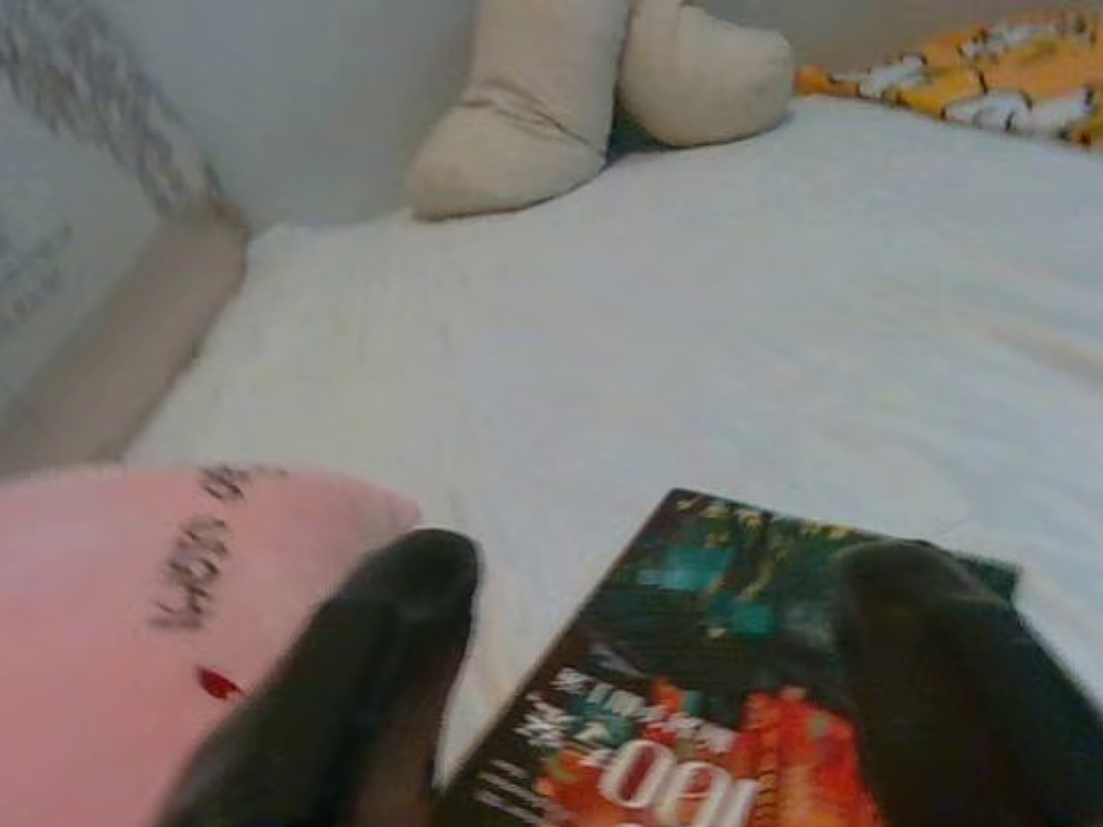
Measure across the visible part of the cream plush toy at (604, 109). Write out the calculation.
True size ≈ 37.9 cm
Endpoints: (451, 109), (786, 109)
Size in the image = 786 - 451 = 335 px
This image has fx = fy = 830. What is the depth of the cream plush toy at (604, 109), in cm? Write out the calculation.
Depth = focal length · true size / size in the image = 830 · 37.9 / 335 = 93.9 cm
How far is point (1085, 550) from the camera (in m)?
0.326
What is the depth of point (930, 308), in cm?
51.6
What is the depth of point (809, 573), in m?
0.331
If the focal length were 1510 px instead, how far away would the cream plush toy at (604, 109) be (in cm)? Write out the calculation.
Depth = focal length · true size / size in the image = 1510 · 37.9 / 335 = 170.8 cm
